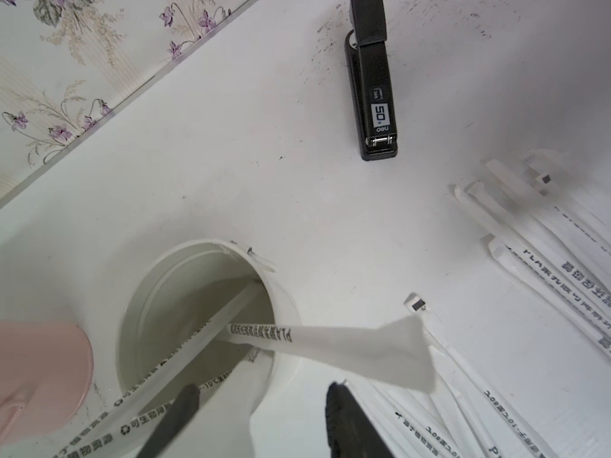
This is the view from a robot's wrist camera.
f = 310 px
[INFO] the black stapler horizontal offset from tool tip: right 8.7 cm
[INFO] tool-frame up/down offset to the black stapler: up 9.2 cm
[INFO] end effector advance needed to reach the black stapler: 24.5 cm
